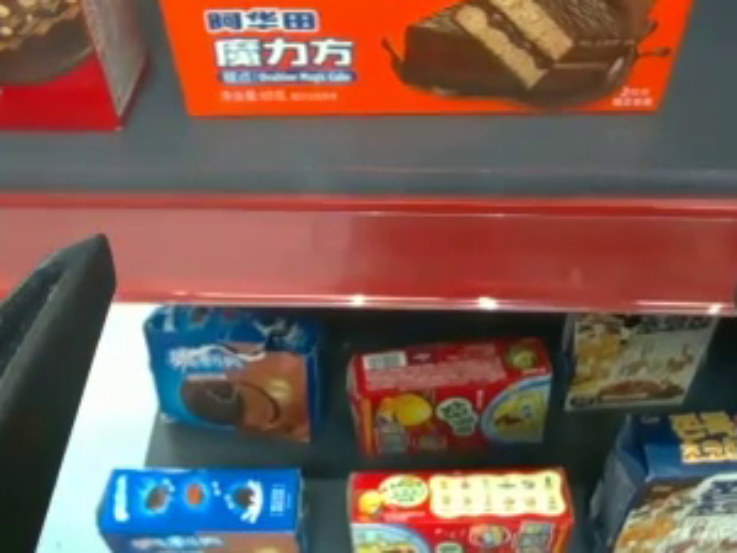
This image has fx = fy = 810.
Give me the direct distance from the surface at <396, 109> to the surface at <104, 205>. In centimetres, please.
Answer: I get 10.5 centimetres.
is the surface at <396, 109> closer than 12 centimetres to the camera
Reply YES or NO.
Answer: NO
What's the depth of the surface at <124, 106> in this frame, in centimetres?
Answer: Looks like 29.1 centimetres.
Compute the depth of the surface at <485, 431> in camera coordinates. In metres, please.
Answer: That's 0.612 metres.
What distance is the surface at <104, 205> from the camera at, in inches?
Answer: 10.8 inches from the camera.
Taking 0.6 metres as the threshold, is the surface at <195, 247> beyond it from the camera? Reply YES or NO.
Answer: NO
